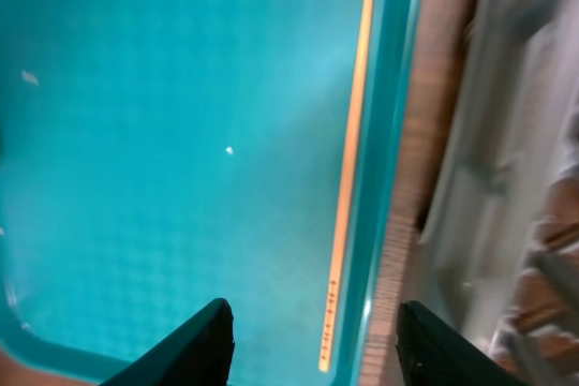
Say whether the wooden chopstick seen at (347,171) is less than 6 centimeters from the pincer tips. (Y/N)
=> N.
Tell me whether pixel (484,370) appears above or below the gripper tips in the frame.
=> Below.
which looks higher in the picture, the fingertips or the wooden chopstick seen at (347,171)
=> The wooden chopstick seen at (347,171).
